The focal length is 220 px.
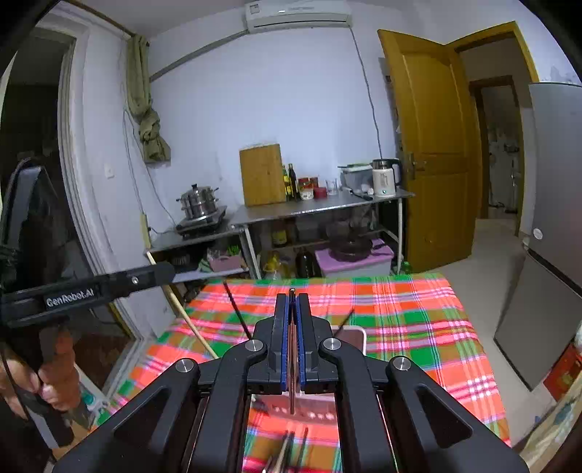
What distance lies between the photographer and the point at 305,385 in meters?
0.065

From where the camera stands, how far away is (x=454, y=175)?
4.431 ft

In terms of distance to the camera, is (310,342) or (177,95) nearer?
(310,342)

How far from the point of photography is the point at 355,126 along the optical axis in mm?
1530

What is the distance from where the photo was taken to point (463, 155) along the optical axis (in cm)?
129.1

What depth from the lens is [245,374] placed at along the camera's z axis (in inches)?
2.55

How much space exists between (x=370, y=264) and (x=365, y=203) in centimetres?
41.8

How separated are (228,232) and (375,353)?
43.43 inches

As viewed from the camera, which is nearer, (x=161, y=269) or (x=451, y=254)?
(x=161, y=269)

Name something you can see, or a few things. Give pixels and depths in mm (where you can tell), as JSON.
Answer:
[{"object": "pink holder", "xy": [349, 337]}, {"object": "dark reddish-brown chopstick", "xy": [292, 364]}, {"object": "tabletop", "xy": [418, 320], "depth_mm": 401}]

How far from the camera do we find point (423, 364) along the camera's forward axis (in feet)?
1.005

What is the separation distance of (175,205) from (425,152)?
1980 millimetres

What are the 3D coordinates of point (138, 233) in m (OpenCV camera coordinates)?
(-1.017, -0.075, 1.263)

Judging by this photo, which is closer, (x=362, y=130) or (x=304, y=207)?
(x=304, y=207)

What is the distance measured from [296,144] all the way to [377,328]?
1.495 metres

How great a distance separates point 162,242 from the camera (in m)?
1.381

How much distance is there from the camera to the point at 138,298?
1.200 metres

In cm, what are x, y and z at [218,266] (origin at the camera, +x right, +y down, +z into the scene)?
(-45.9, 14.8, 140.1)
